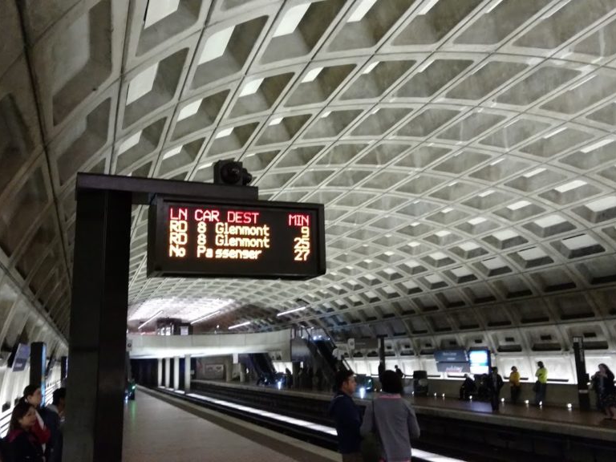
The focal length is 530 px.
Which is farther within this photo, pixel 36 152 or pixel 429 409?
pixel 429 409

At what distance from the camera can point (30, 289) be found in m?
13.1

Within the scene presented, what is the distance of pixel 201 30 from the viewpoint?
25.4 feet

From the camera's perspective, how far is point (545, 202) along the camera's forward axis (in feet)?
65.9

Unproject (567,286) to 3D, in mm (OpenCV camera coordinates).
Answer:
(11670, 2513, 24752)

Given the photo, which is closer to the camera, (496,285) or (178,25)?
(178,25)

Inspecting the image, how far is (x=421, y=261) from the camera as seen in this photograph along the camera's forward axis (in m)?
28.4

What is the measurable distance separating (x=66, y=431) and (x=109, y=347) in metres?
0.85

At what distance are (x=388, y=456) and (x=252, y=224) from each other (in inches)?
108

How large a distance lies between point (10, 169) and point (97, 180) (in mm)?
2831

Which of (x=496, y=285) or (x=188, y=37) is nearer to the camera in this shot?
(x=188, y=37)

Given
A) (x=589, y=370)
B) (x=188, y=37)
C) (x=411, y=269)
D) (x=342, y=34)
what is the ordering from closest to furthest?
(x=188, y=37)
(x=342, y=34)
(x=589, y=370)
(x=411, y=269)

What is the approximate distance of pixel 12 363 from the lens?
13.7m

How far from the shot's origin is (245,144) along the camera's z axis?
524 inches

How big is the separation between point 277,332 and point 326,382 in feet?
27.4

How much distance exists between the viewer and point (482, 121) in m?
14.8

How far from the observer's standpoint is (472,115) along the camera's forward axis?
48.3 feet

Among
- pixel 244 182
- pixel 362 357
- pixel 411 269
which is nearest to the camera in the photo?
pixel 244 182

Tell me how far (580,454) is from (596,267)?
11.9 m

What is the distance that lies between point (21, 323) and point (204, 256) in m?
11.5

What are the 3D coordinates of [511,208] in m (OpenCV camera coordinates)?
(8.09, -0.91, 21.79)

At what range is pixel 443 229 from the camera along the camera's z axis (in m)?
24.0

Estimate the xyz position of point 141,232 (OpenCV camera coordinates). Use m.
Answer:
(-6.27, 0.04, 19.78)
